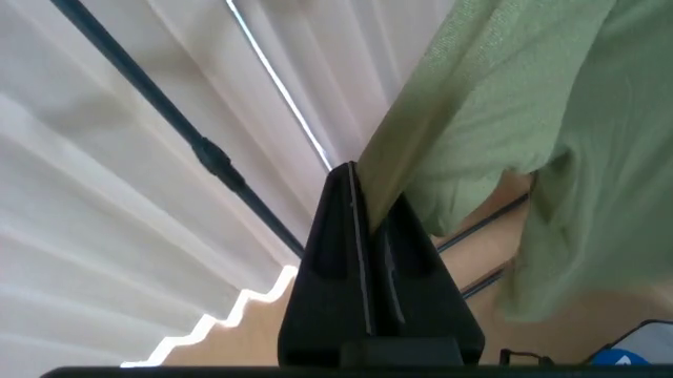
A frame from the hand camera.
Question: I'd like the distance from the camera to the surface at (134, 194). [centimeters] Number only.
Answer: 73.3

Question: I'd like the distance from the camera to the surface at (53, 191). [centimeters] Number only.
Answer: 65.4

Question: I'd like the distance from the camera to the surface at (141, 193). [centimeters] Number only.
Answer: 73.8

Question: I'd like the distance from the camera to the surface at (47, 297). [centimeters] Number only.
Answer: 81.2

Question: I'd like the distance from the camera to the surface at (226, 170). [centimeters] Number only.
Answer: 45.8

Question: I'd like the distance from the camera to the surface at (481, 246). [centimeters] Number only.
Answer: 109.6

